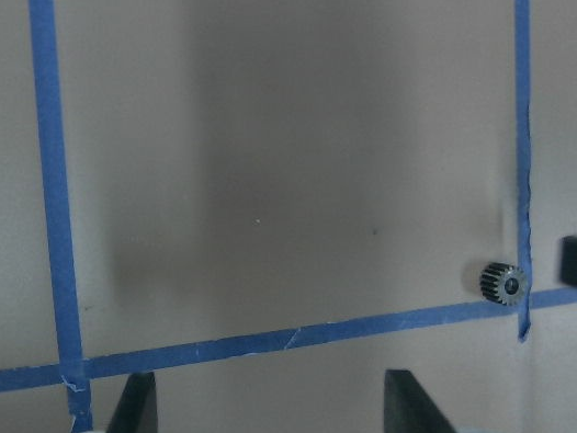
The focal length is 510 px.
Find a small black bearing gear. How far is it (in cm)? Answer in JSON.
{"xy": [502, 282], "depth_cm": 28.5}
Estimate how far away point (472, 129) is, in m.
0.27
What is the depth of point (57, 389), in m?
0.23
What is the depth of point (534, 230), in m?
0.29
